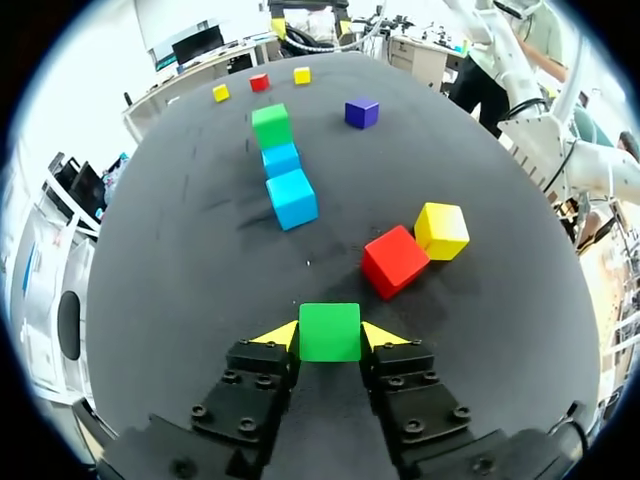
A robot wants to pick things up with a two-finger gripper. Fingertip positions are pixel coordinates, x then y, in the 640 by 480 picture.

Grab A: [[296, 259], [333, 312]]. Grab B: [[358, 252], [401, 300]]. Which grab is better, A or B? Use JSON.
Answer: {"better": "B", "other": "misses"}

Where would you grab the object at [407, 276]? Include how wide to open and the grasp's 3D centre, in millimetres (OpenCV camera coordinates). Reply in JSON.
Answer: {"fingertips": [[353, 248], [425, 290]], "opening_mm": 57, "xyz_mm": [40, 17, 137]}

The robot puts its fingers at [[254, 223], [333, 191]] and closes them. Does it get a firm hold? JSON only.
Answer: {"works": true}

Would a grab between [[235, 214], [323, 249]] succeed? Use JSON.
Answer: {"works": false, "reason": "slips"}

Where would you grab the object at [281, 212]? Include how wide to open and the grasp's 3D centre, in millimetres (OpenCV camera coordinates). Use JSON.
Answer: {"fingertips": [[264, 218], [324, 195]], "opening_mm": 52, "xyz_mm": [-28, -30, 165]}

